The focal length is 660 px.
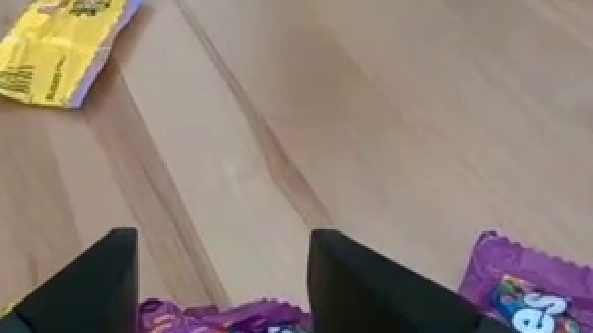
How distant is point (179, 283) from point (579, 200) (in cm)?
14.2

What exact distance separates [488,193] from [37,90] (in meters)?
0.217

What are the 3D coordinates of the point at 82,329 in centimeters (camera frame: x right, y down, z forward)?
(-2.2, 1.7, 6.7)

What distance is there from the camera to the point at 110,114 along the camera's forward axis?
311 mm

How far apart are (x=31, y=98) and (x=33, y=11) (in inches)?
2.76

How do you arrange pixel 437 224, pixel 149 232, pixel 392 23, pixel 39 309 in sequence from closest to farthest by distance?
pixel 39 309 → pixel 437 224 → pixel 149 232 → pixel 392 23

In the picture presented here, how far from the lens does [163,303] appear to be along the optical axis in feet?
0.764

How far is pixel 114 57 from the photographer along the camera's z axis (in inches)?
13.14

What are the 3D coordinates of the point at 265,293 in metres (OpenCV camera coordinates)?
(-0.013, 0.046, 0.244)

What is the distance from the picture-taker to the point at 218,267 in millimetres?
254

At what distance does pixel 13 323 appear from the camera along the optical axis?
0.218 ft

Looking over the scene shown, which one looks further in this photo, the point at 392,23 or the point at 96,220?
the point at 392,23

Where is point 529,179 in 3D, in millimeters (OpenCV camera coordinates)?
(78, 4, 249)

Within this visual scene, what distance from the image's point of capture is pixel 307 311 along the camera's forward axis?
221 millimetres

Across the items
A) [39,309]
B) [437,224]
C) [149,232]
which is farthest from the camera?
[149,232]

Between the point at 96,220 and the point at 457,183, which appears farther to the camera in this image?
the point at 96,220

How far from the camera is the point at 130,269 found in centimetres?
8.9

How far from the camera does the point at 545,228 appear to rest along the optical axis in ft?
0.781

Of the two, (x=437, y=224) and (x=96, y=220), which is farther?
(x=96, y=220)

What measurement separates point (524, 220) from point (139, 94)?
0.177 meters

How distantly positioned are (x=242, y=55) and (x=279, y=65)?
2.1 centimetres

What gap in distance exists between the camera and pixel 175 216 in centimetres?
27.0

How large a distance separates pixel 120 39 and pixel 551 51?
202 millimetres
